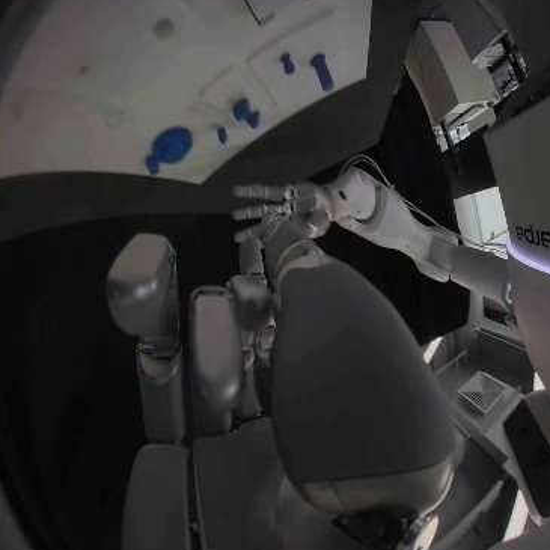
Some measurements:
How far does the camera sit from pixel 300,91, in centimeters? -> I'd estimate 27.8 centimeters.
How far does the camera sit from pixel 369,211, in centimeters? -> I'd estimate 43.7 centimeters.
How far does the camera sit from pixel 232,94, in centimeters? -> I'd estimate 23.7 centimeters.
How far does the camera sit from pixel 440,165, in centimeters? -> I'd estimate 107.1 centimeters.
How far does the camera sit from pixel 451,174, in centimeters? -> I'd estimate 113.0 centimeters.
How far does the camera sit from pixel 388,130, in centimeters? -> I'd estimate 116.0 centimeters.
